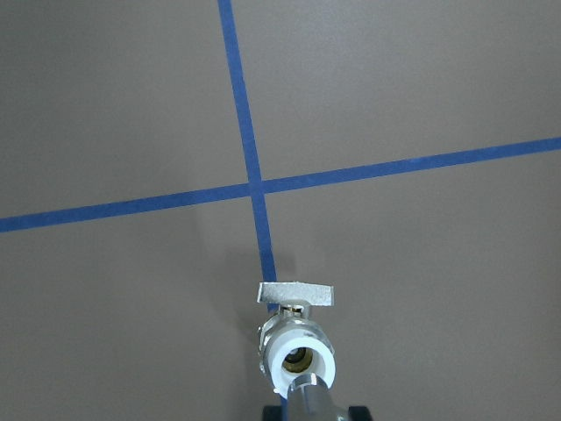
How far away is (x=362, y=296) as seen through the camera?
30.3cm

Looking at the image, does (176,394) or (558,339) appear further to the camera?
(558,339)

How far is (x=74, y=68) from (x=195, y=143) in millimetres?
102

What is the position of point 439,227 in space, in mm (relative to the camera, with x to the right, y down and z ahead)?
(122, 14, 310)

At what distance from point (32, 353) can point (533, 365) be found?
1.213ft

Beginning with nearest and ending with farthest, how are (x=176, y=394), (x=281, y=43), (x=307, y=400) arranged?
(x=307, y=400) < (x=176, y=394) < (x=281, y=43)

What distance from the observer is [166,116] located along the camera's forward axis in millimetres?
298

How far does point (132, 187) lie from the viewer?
0.963 ft

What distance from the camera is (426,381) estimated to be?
30.3 centimetres

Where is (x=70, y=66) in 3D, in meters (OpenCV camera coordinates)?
(-0.153, -0.104, 0.295)

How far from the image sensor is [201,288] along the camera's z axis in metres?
0.293

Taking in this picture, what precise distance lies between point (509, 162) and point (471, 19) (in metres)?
0.118

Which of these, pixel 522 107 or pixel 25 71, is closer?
pixel 25 71

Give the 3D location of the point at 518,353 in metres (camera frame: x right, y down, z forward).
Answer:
(0.183, 0.111, 0.310)

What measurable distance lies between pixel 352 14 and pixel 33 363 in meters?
0.347

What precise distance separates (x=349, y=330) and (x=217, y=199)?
138mm

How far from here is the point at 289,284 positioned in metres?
0.259

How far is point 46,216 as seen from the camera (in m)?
0.287

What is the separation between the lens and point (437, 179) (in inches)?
12.28

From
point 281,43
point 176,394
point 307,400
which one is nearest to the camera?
point 307,400

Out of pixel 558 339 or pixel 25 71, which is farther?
pixel 558 339

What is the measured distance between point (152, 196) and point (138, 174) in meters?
0.019

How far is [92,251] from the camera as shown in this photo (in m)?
0.288
